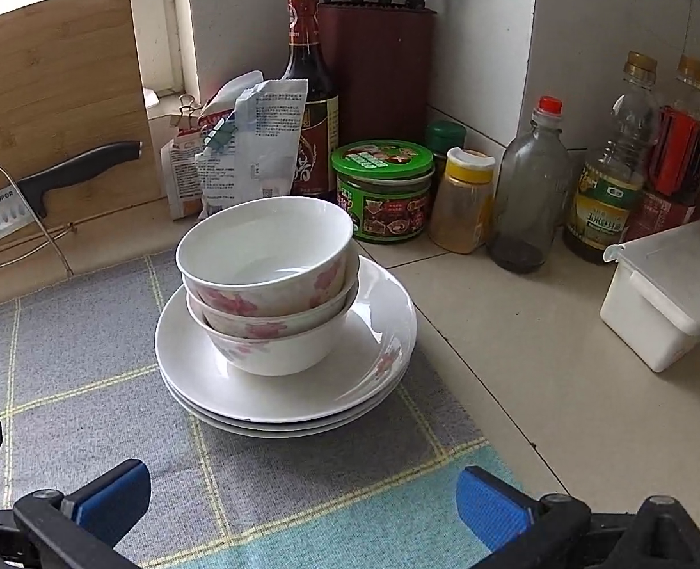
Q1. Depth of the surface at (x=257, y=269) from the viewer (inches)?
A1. 12.6 inches

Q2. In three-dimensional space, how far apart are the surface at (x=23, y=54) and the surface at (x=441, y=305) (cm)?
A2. 48.4 centimetres

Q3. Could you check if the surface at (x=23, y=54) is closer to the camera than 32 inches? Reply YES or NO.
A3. YES

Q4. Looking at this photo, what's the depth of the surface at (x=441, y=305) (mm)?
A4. 414 millimetres

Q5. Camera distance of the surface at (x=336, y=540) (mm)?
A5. 243 millimetres

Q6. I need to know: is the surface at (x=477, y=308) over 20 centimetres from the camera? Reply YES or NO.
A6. YES

